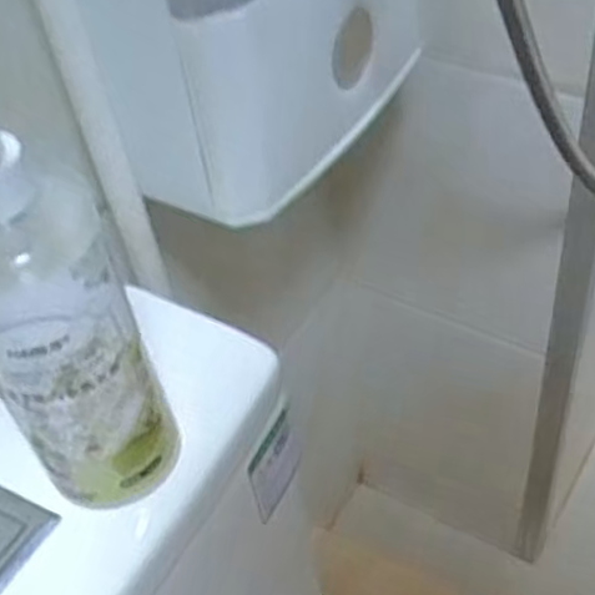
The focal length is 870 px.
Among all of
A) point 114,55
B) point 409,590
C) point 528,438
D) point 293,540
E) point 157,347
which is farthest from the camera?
point 409,590

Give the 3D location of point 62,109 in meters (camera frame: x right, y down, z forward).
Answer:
(-0.133, -0.108, 0.517)

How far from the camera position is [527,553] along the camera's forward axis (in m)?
1.20

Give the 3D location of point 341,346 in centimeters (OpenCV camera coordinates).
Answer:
(5.2, 5.7, 101.4)

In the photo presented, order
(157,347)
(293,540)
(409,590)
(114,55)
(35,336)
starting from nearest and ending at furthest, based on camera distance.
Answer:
(35,336) < (114,55) < (157,347) < (293,540) < (409,590)

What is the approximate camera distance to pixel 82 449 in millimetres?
393

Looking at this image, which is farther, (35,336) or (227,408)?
(227,408)

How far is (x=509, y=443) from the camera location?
41.52 inches

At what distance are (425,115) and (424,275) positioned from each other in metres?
0.20

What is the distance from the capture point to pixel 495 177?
774 millimetres

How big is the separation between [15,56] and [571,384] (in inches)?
54.49

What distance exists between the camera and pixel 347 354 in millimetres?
1025

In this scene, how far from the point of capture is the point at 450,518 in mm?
1201

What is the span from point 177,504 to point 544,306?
481 millimetres

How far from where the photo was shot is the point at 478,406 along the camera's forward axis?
3.360 feet

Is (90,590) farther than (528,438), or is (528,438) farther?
(528,438)

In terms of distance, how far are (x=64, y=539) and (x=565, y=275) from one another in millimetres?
1280

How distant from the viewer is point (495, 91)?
702 mm

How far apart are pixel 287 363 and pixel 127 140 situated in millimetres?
573

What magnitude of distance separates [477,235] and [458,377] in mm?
228

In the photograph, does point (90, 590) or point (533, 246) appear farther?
point (533, 246)

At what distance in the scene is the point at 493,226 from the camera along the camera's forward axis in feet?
2.66

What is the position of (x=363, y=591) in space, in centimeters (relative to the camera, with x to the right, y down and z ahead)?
(8.8, 38.3, 113.2)
